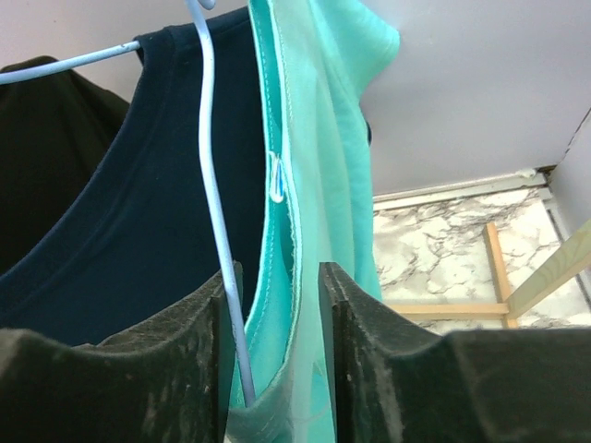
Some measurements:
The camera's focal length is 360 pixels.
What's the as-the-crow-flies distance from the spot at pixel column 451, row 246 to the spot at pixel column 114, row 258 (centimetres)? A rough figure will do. Straight line: 50 centimetres.
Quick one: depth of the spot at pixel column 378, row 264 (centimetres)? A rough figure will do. Close to 59 centimetres.
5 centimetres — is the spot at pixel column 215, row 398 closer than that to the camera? no
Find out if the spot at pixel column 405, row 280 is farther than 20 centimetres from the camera yes
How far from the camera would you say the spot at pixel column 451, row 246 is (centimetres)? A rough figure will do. It's about 58 centimetres away.
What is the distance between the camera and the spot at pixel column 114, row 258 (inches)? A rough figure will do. I'd estimate 9 inches.
